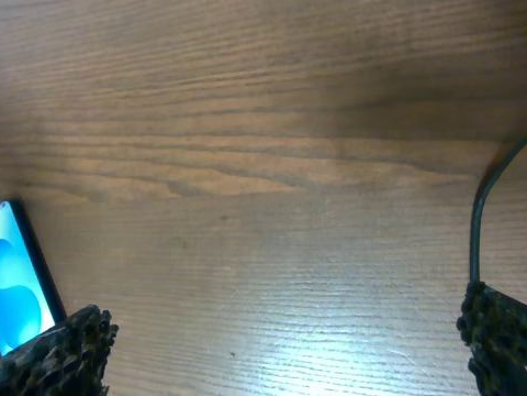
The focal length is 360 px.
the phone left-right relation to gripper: left
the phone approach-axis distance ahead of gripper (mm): 169
